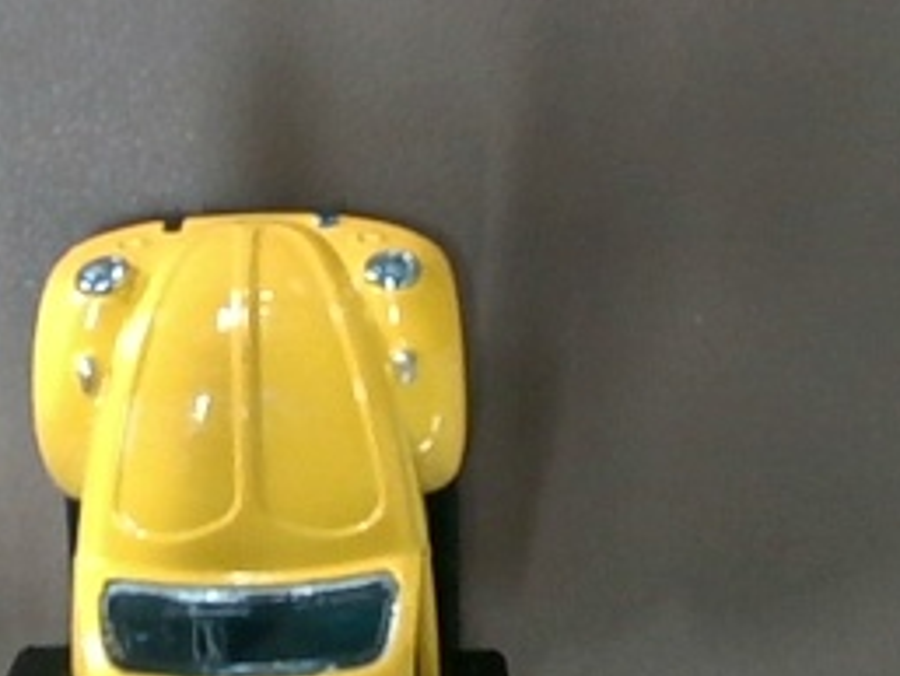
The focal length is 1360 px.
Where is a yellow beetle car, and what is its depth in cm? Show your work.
Pixel: (239, 579)
Endpoints: (71, 623), (435, 623)
Apparent size = 435 - 71 = 364 px
Actual size: about 3.7 cm
Depth = focal length * actual size / apparent size = 1360 * 3.7 / 364 = 13.8 cm
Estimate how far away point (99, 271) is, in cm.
15.0
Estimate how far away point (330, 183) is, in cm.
16.3
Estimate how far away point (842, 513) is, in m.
0.169
